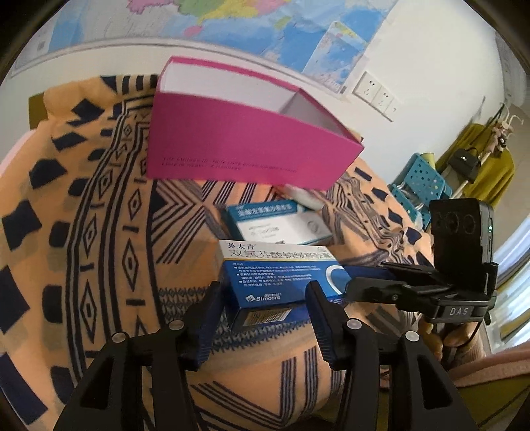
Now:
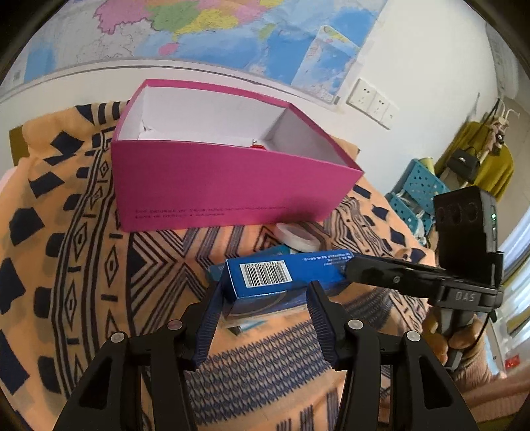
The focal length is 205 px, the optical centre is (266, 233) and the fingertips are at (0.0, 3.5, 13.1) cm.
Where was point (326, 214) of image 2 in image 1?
[329, 185]
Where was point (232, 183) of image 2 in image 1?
[251, 140]
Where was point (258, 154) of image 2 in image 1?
[274, 118]
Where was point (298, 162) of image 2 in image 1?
[307, 130]
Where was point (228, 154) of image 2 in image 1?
[249, 115]
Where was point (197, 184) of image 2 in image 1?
[222, 137]
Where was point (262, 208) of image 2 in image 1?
[274, 168]
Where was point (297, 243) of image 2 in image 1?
[303, 199]
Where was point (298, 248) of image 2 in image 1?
[304, 203]
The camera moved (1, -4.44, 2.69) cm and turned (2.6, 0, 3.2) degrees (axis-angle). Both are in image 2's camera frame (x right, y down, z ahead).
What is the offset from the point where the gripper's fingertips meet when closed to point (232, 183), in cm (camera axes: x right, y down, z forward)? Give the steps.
In image 1: (251, 140)
Lens distortion: too large to triangulate
Estimated depth ≈ 18.6 cm
Right of the camera = (x - centre x) * depth / focal length = (232 - 266) * 18.6 / 205 = -3.1 cm
Down from the camera = (y - centre y) * depth / focal length = (183 - 233) * 18.6 / 205 = -4.5 cm
From the fingertips = (right, down, depth) - fingertips = (-3.1, -4.5, 18.6) - (0.0, 3.5, 13.1) = (-3.1, -8.0, 5.5) cm
Between the fingers? no
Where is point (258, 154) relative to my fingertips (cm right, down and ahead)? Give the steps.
In image 1: (274, 118)
Lens distortion: too large to triangulate
Estimated depth ≈ 16.8 cm
Right of the camera ≈ -0.6 cm
Down from the camera ≈ -6.8 cm
From the fingertips = (right, down, depth) - fingertips = (-0.6, -6.8, 16.8) - (0.0, 3.5, 13.1) = (-0.6, -10.3, 3.7) cm
Between the fingers? no
